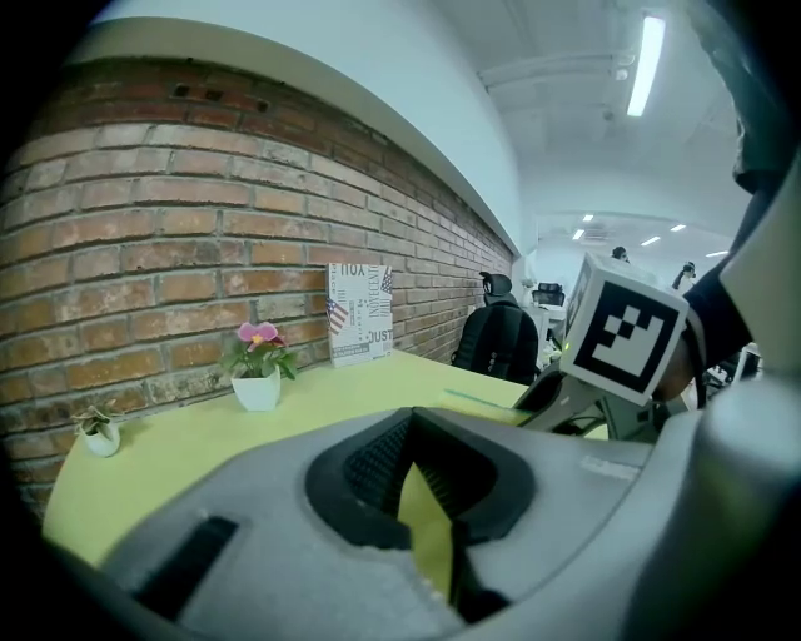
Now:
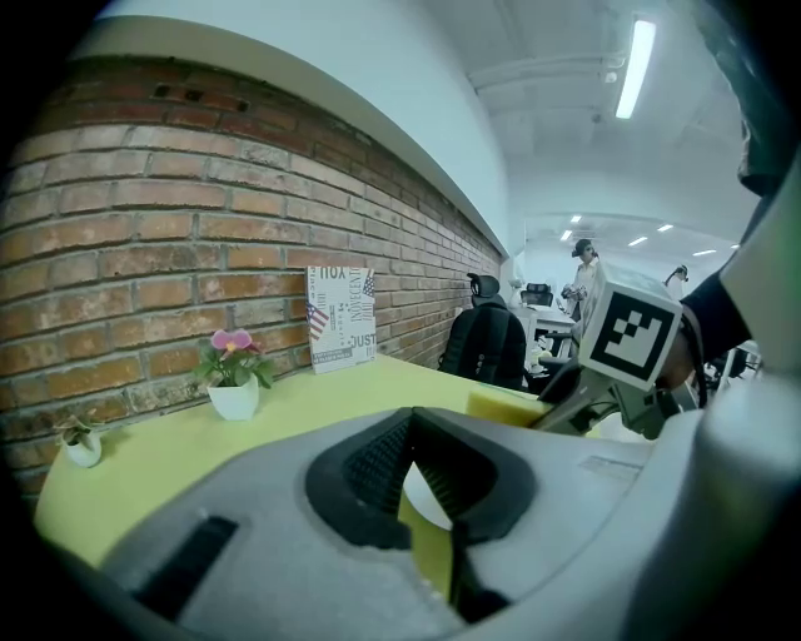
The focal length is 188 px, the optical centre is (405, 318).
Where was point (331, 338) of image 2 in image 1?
[350, 333]
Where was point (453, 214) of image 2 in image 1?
[466, 213]
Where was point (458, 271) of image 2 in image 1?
[471, 269]
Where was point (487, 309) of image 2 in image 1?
[500, 308]
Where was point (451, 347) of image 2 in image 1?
[463, 344]
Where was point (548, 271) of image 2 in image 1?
[560, 270]
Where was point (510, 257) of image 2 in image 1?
[522, 256]
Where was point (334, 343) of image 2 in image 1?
[353, 338]
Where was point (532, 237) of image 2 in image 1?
[544, 236]
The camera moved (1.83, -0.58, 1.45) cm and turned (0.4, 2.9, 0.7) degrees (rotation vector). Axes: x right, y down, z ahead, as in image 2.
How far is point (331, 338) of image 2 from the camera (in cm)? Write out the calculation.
In image 1: (350, 333)
Lens distortion: small
With the camera's turn undone = (350, 333) rotated by (-0.4, -2.9, -0.7) degrees = (340, 335)
Disparity in x = 340 - 331 = 9 px, too small to triangulate
Depth by eye ≈ 43.0 cm
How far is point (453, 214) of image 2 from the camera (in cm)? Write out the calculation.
In image 1: (466, 213)
Lens distortion: too large to triangulate
Depth by eye ≈ 105.1 cm
